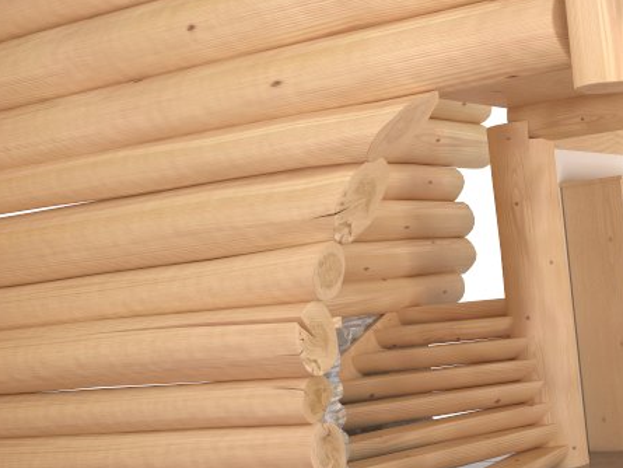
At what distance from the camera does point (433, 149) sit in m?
11.5

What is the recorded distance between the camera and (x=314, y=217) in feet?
24.7

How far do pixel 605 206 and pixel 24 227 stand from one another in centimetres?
491

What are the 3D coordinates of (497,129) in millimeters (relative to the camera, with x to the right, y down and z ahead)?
(1556, -873, 10316)

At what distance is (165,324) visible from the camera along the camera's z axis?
811 centimetres

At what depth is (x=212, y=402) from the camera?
26.0ft

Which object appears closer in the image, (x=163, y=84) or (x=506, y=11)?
(x=506, y=11)

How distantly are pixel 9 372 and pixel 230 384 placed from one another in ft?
5.98

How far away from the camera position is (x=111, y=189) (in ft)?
27.8

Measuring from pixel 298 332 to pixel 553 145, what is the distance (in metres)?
3.86

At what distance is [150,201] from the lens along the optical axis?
8.31 m

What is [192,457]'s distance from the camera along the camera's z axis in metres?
7.97

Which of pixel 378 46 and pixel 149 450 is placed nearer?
pixel 378 46

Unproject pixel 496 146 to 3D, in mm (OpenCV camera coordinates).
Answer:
(1549, -735, 10343)

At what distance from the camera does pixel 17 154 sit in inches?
350

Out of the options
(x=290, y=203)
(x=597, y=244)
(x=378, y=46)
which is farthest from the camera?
(x=597, y=244)

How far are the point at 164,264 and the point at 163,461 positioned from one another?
1300 millimetres

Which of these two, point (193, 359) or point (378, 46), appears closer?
point (378, 46)

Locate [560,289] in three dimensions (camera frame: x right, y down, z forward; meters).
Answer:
(2.09, 0.46, 10.26)

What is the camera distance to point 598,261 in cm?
1076

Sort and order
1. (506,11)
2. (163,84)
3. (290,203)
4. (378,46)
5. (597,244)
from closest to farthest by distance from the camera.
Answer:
(506,11) → (378,46) → (290,203) → (163,84) → (597,244)

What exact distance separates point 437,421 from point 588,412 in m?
1.88

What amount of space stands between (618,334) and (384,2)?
4.72m
